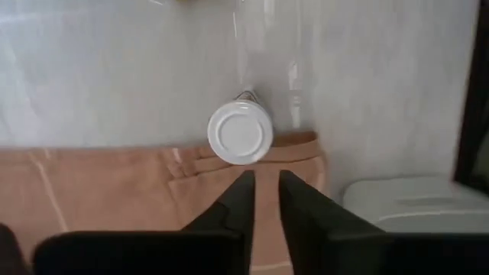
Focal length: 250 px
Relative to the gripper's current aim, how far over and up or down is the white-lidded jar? 14mm to the left; 4mm up.
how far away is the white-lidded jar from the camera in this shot 166mm.
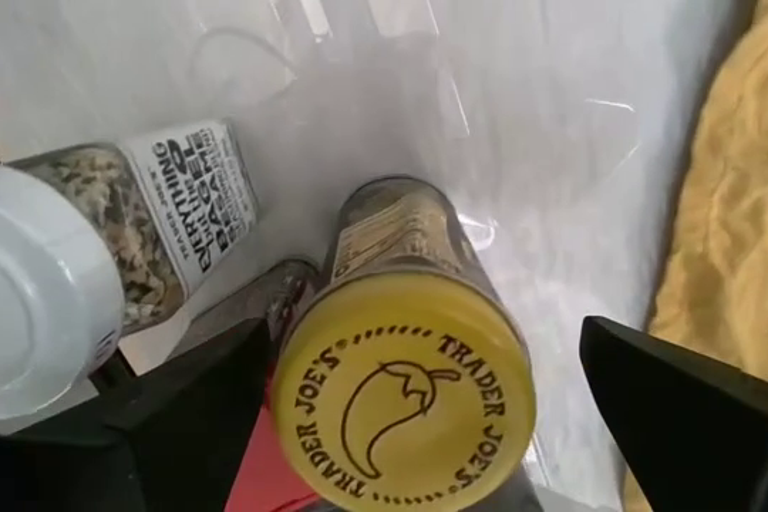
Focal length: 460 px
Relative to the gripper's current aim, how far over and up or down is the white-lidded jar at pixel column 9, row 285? 73mm to the left; 25mm up.
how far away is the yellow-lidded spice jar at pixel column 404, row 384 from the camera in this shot 82mm.
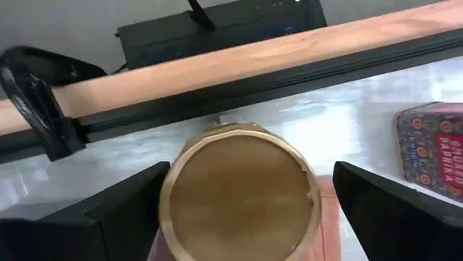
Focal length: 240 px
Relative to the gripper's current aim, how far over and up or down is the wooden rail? 22mm to the left; 42mm up.
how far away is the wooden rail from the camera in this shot 177mm.
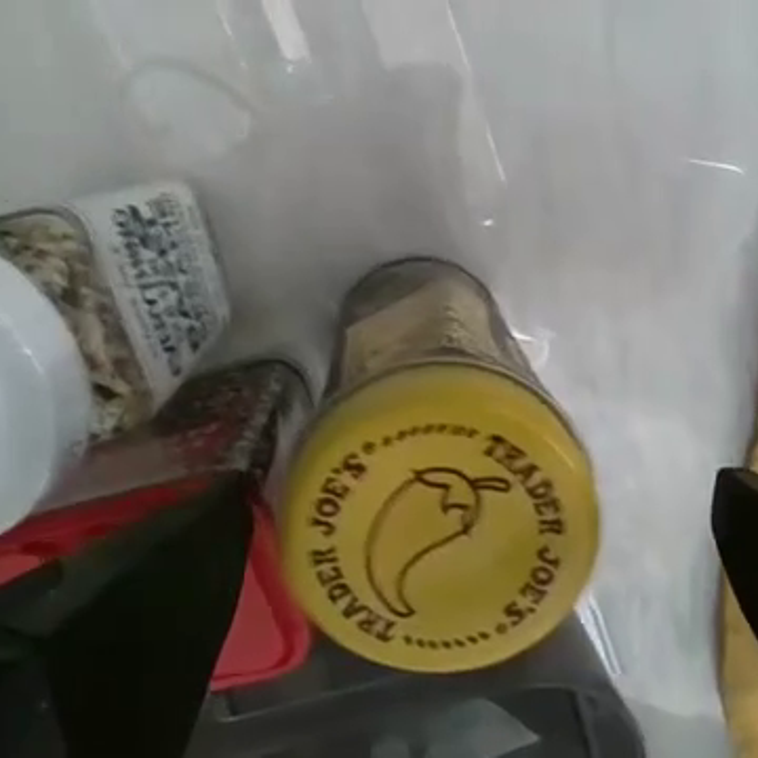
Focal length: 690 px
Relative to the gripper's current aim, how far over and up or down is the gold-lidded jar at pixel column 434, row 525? 9mm to the left; 0mm down.
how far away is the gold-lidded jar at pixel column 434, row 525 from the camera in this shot 102mm.
